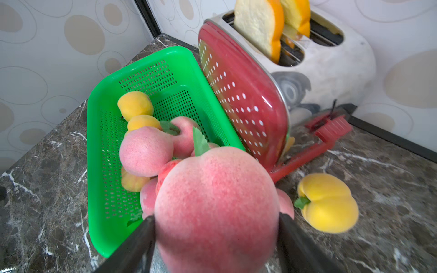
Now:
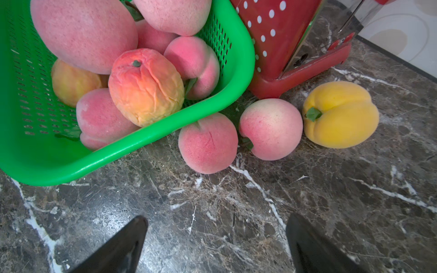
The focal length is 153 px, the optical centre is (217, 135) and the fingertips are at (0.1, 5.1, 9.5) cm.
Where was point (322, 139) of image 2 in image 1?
[312, 223]
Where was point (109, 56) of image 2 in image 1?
[156, 165]
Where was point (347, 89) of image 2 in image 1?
[325, 185]
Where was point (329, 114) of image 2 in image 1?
[314, 205]
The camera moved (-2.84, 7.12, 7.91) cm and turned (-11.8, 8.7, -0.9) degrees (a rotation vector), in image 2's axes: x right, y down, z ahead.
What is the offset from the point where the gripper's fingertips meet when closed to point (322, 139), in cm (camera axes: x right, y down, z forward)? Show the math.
Same point in image 1: (312, 223)
Lens distortion: small
Without the rotation = (312, 223) rotated by (11.8, -8.7, 0.9) degrees = (275, 181)
Parallax in x = 275 - 322 = -47 px
Pixels from centre = 275 - 217 = 58 px
Depth = (focal length × move right - pixels from centre × move ahead) / parallax = (153 × (-2.84) - 58 × 7.91) / (-47) = (-434.52 - 458.78) / (-47) = -893.3 / (-47) = 19.0 cm
Right of the camera = (x - centre x) × depth / focal length = (322 - 217) × 19.0 / 153 = 13.0 cm
Down from the camera = (y - centre y) × depth / focal length = (139 - 135) × 19.0 / 153 = 0.5 cm
Offset = (right, down, depth) - fingertips = (13.0, 0.5, 19.0) - (0.1, 5.1, 9.5) = (12.9, -4.6, 9.5) cm
Between the fingers? no
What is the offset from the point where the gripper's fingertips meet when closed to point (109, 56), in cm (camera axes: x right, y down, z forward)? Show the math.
Same point in image 1: (156, 165)
Lens distortion: small, but non-square pixels can throw off triangulation
Depth by eye ≈ 14.5 cm
Right of the camera ≈ -10.2 cm
Down from the camera ≈ -7.0 cm
Offset = (right, down, depth) - fingertips = (-10.2, -7.0, 14.5) - (0.1, 5.1, 9.5) = (-10.3, -12.1, 5.0) cm
Between the fingers? no
